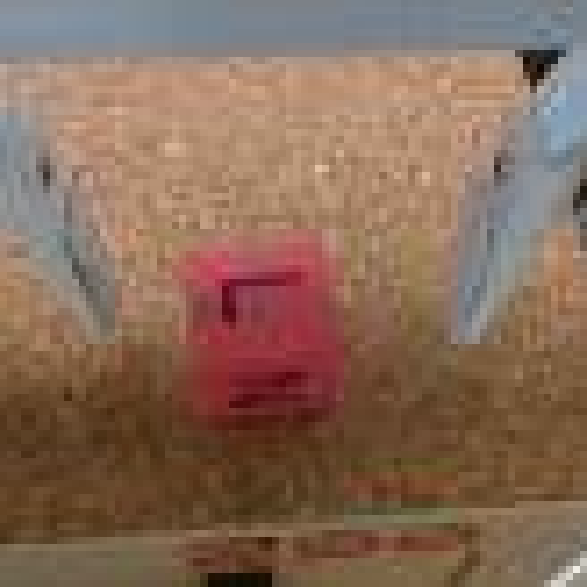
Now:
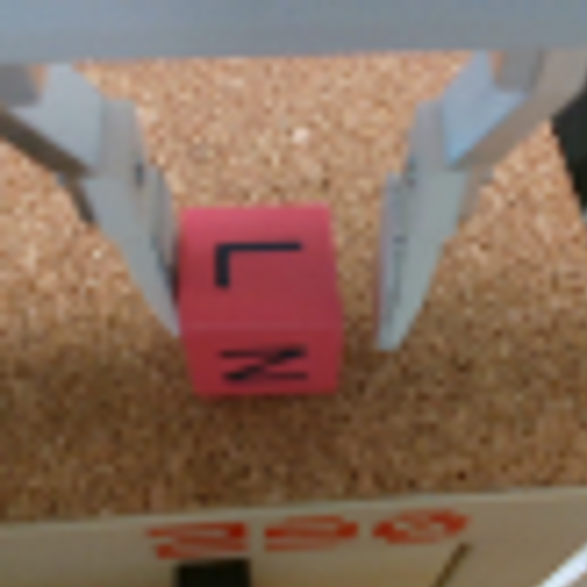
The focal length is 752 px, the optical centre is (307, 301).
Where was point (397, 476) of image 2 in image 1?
[419, 491]
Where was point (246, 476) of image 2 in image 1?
[280, 492]
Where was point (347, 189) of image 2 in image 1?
[365, 221]
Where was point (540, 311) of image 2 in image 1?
[548, 337]
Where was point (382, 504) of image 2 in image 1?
[407, 518]
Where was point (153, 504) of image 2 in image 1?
[195, 520]
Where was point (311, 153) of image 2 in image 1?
[332, 187]
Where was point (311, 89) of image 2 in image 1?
[328, 125]
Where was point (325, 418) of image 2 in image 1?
[352, 438]
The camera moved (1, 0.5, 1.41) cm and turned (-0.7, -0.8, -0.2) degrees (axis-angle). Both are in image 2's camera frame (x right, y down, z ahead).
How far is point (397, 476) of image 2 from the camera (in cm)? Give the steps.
In image 1: (419, 491)
Lens distortion: small
With the camera's turn undone = (419, 491) rotated by (0.7, 0.8, 0.2) degrees = (429, 482)
Parallax in x = 429 − 397 = 32 px
Pixels from centre = 429 − 307 = 122 px
Depth = (focal length × move right − pixels from centre × move ahead) / parallax = (752 × 1 − 122 × 1.41) / 32 = (752 − 172.02) / 32 = 579.98 / 32 = 18.1 cm
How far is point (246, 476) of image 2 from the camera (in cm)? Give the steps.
In image 1: (280, 492)
Lens distortion: small
With the camera's turn undone = (280, 492) rotated by (0.7, 0.8, 0.2) degrees = (290, 482)
Parallax in x = 290 − 246 = 44 px
Pixels from centre = 290 − 307 = -17 px
Depth = (focal length × move right − pixels from centre × move ahead) / parallax = (752 × 1 − (-17) × 1.41) / 44 = (752 − (-23.97)) / 44 = 775.97 / 44 = 17.6 cm
